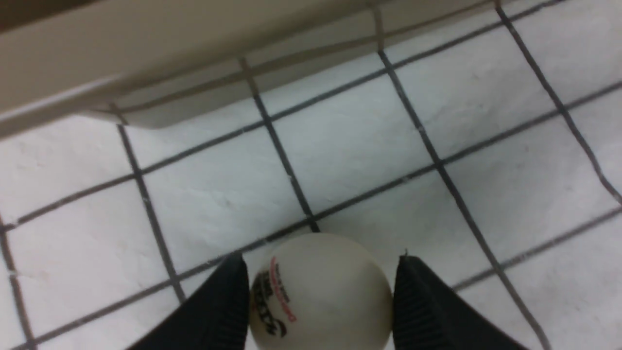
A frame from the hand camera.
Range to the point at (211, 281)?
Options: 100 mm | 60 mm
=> 100 mm
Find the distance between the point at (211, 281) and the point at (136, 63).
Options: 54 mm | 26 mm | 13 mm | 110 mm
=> 54 mm
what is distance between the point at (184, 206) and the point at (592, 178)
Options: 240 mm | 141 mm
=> 141 mm
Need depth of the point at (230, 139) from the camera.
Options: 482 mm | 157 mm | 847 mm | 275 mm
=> 157 mm
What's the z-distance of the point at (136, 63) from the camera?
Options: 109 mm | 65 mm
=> 65 mm
